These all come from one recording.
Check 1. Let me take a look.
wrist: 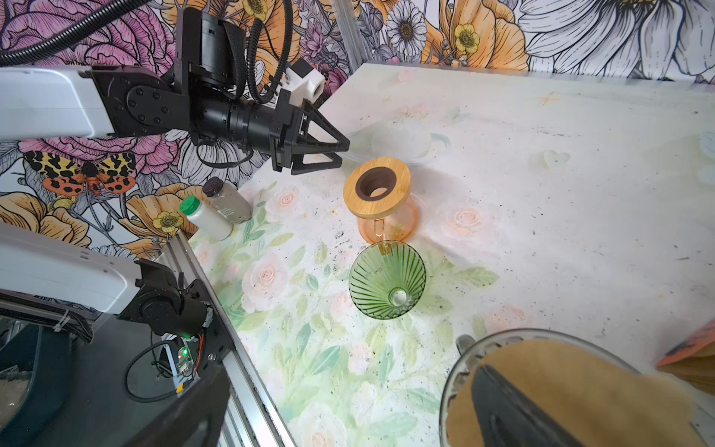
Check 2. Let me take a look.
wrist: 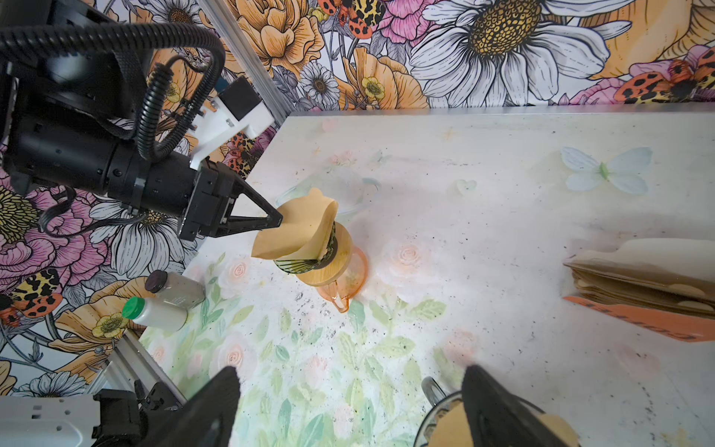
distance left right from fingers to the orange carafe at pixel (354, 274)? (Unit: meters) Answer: Maybe 0.010 m right.
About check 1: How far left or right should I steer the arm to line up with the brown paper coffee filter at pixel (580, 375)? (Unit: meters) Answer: My estimate is 0.122 m right.
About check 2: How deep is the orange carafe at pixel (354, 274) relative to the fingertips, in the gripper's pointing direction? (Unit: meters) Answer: Looks like 0.284 m.
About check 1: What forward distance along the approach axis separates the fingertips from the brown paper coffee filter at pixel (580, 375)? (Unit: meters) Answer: 0.024 m from the fingertips.
